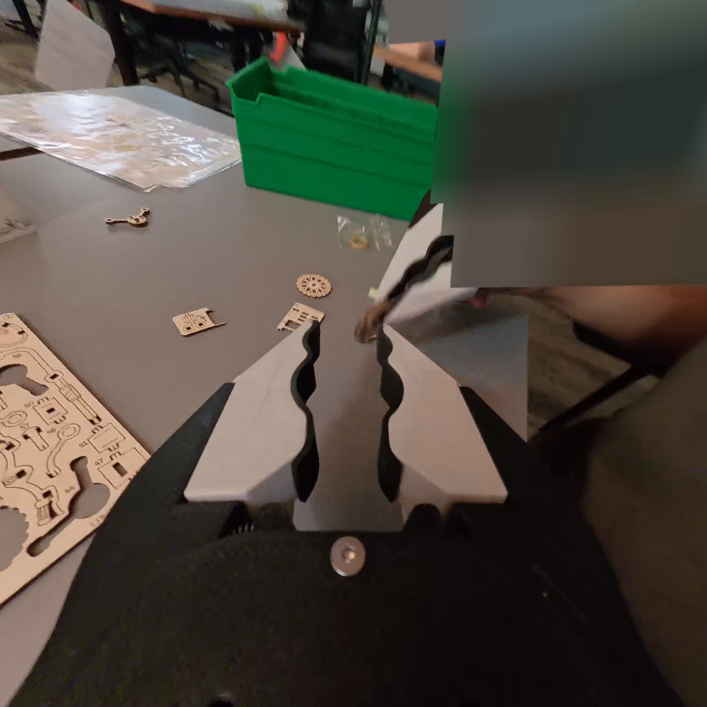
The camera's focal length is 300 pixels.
<question>How far back from the lens is the spot at (179, 260)?
a) 0.159 m
b) 0.275 m</question>
<answer>b) 0.275 m</answer>
<question>farther from camera: the spot at (46, 293) or the spot at (258, 509)?
a) the spot at (46, 293)
b) the spot at (258, 509)</question>
<answer>a) the spot at (46, 293)</answer>
<question>What's the distance from my viewpoint to the spot at (392, 296)?
a) 0.123 m
b) 0.194 m
c) 0.078 m
d) 0.050 m</question>
<answer>b) 0.194 m</answer>
<question>What's the distance to the spot at (164, 47) from the camera position?
a) 1.640 m
b) 2.735 m</question>
<answer>b) 2.735 m</answer>
<question>Need to know the nearer one: the spot at (319, 265) or the spot at (56, 298).
a) the spot at (319, 265)
b) the spot at (56, 298)</question>
<answer>b) the spot at (56, 298)</answer>
